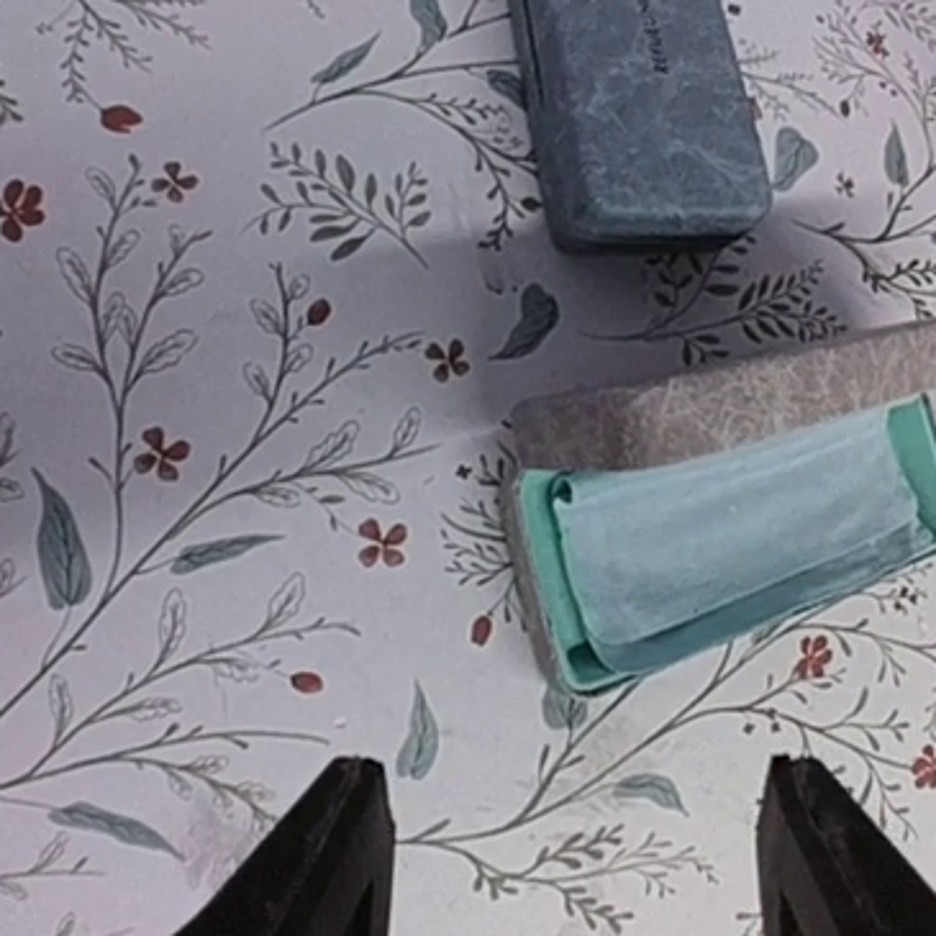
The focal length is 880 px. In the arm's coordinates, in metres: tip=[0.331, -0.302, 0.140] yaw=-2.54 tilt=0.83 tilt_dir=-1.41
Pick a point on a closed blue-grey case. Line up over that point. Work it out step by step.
Closed blue-grey case: at (626, 34)
Going straight down, the gripper lands at: (357, 691)
Error right in the image ≈ 0.062 m
Error up in the image ≈ 0.191 m
Image right, in the arm's axes = (cos(yaw), sin(yaw)) = (cos(-2.54), sin(-2.54)) = (-0.824, -0.566)
Image up, in the arm's axes = (-sin(yaw), cos(yaw)) = (0.566, -0.824)
Move = error right × image right + error up × image up = 0.062 × (-0.824, -0.566) + 0.191 × (0.566, -0.824) = (0.057, -0.192) m
Target = tip + move = (0.331, -0.302) + (0.057, -0.192) = (0.388, -0.494) m
Length of the move = √(0.057² + (-0.192)²) = 0.200 m
Lined up before the move (within 0.02 m)? 0.200 ≥ 0.02, so no
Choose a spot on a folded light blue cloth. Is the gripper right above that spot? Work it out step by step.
Folded light blue cloth: at (750, 537)
Going straight down, the gripper lands at: (357, 691)
Error right in the image ≈ 0.116 m
Error up in the image ≈ 0.044 m
Image right, in the arm's axes = (cos(yaw), sin(yaw)) = (cos(-2.54), sin(-2.54)) = (-0.824, -0.566)
Image up, in the arm's axes = (-sin(yaw), cos(yaw)) = (0.566, -0.824)
Move = error right × image right + error up × image up = 0.116 × (-0.824, -0.566) + 0.044 × (0.566, -0.824) = (-0.071, -0.102) m
Target = tip + move = (0.331, -0.302) + (-0.071, -0.102) = (0.260, -0.404) m
Length of the move = √((-0.071)² + (-0.102)²) = 0.124 m
Lined up (within 0.02 m)? 0.124 ≥ 0.02, so no
